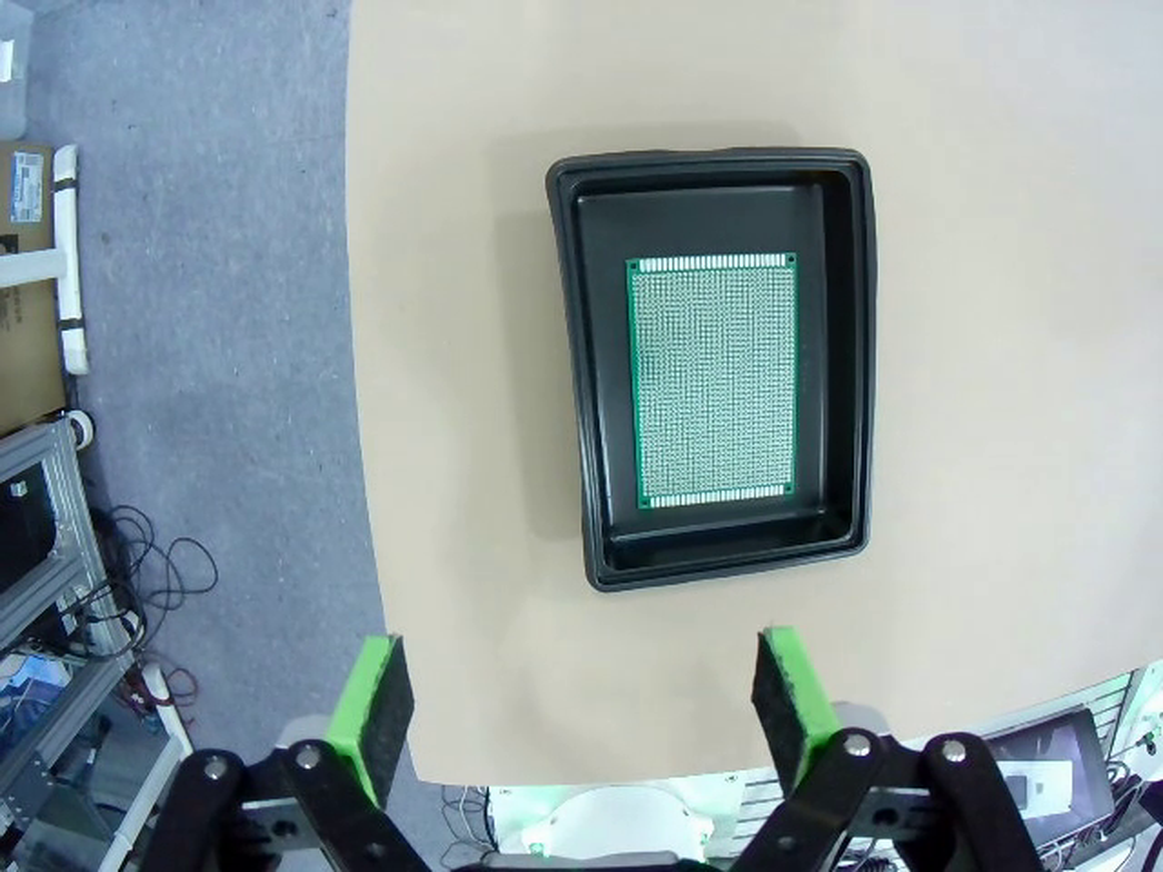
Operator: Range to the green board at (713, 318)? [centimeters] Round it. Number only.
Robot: 29
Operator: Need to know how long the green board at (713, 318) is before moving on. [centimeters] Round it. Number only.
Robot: 12
